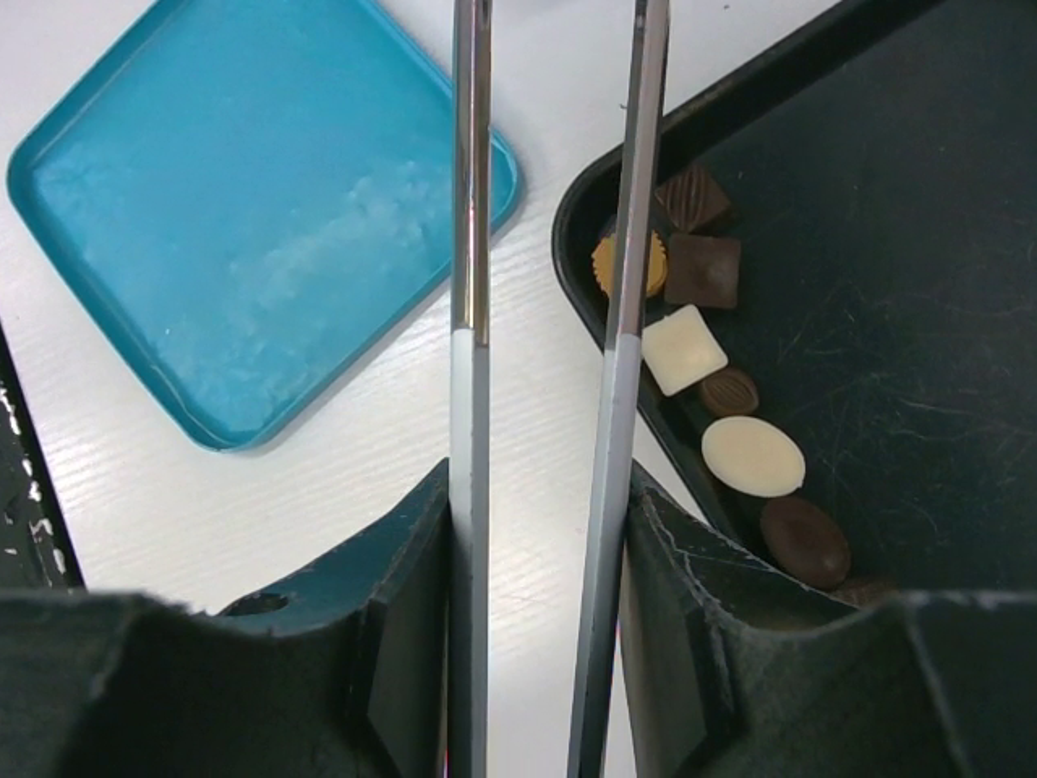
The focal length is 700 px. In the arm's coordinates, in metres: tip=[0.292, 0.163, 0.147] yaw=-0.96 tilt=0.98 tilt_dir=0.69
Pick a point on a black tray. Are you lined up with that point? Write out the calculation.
Black tray: at (966, 153)
Going straight down, the gripper lands at: (581, 461)
Offset right in the image ≈ 0.151 m
Offset up in the image ≈ 0.120 m
Image right, in the arm's axes = (cos(yaw), sin(yaw)) = (cos(-0.96), sin(-0.96)) = (0.574, -0.819)
Image up, in the arm's axes = (-sin(yaw), cos(yaw)) = (0.819, 0.574)
Move = offset right * image right + offset up * image up = 0.151 * (0.574, -0.819) + 0.120 * (0.819, 0.574) = (0.185, -0.055) m
Goal = tip + move = (0.292, 0.163) + (0.185, -0.055) = (0.477, 0.108) m
Distance to move = sqrt(0.185^2 + (-0.055)^2) = 0.193 m
Lined up (within 0.02 m)? 0.193 >= 0.02, so no
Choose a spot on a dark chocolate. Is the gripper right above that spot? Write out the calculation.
Dark chocolate: at (804, 538)
Going straight down, the gripper lands at: (581, 461)
Offset right in the image ≈ 0.083 m
Offset up in the image ≈ -0.029 m
Image right, in the arm's axes = (cos(yaw), sin(yaw)) = (cos(-0.96), sin(-0.96)) = (0.574, -0.819)
Image up, in the arm's axes = (-sin(yaw), cos(yaw)) = (0.819, 0.574)
Move = offset right * image right + offset up * image up = 0.083 * (0.574, -0.819) + (-0.029) * (0.819, 0.574) = (0.024, -0.085) m
Goal = tip + move = (0.292, 0.163) + (0.024, -0.085) = (0.316, 0.078) m
Distance to move = sqrt(0.024^2 + (-0.085)^2) = 0.088 m
Lined up (within 0.02 m)? 0.088 >= 0.02, so no
